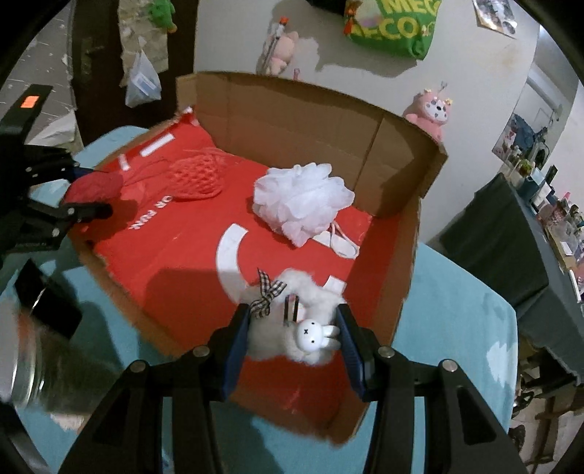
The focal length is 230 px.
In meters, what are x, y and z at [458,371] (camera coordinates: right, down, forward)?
(0.058, 0.042, 0.055)

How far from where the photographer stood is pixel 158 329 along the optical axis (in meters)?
0.147

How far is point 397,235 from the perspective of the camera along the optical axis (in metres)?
0.229

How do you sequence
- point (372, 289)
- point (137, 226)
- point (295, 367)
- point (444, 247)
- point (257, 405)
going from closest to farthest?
1. point (257, 405)
2. point (295, 367)
3. point (372, 289)
4. point (137, 226)
5. point (444, 247)

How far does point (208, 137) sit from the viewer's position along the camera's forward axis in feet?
1.022

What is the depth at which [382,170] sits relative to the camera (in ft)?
0.765

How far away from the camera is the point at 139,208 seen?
23.4 cm

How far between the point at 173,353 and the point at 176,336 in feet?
0.116

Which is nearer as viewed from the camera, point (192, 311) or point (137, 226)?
point (192, 311)

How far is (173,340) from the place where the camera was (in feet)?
0.500

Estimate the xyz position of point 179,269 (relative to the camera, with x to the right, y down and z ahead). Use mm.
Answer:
(-109, 16, 197)

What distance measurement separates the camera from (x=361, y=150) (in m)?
0.231

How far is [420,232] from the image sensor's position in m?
1.124

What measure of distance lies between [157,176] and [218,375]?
0.957 ft

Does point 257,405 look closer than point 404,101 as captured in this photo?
Yes

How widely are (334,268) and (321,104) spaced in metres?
0.185

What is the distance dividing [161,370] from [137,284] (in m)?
0.150
